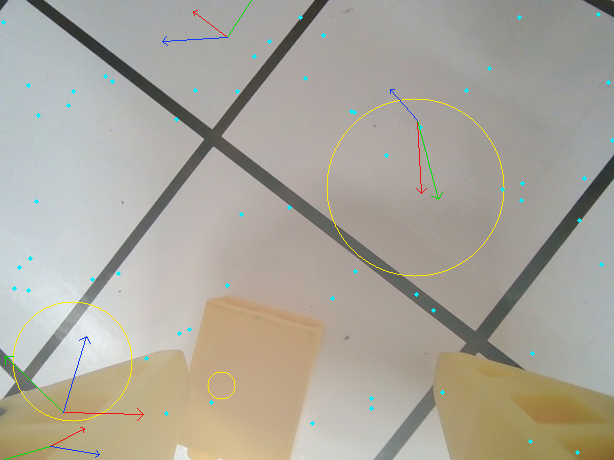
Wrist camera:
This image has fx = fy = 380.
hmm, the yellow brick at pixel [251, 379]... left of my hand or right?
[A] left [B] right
A
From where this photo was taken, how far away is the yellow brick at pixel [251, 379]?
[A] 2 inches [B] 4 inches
B
